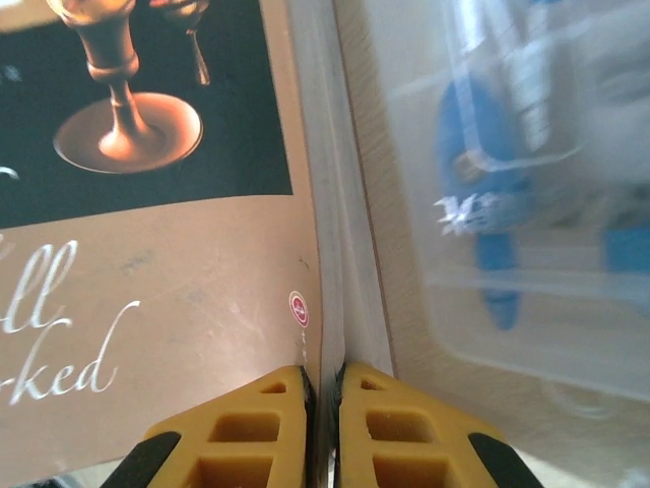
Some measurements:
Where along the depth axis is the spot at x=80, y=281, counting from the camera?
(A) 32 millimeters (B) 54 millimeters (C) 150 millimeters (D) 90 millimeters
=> D
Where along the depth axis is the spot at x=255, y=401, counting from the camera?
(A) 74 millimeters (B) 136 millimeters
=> A
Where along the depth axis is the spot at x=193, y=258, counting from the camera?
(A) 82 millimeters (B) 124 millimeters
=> A
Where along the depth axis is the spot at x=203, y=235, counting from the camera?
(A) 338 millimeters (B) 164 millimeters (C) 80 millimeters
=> C
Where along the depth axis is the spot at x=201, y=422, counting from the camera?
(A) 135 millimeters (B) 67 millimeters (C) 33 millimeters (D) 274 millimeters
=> B
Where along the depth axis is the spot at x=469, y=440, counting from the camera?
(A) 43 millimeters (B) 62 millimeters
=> B
